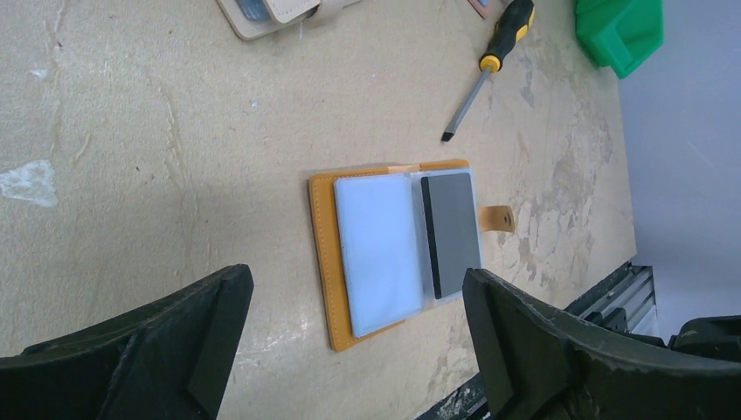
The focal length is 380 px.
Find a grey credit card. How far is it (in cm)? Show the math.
Pixel: (451, 223)
Edges: (445, 175), (459, 290)
Span in pixels = sqrt((459 - 445)^2 + (290 - 175)^2) = 116 px
Physical span ≈ 8.5 cm
Distance from the camera = focal length * physical span / span in pixels = 380 * 8.5 / 116 = 27.8 cm
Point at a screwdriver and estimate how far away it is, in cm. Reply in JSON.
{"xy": [515, 21], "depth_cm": 35.0}
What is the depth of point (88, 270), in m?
0.145
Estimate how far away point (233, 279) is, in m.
0.129
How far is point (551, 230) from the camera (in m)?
0.429
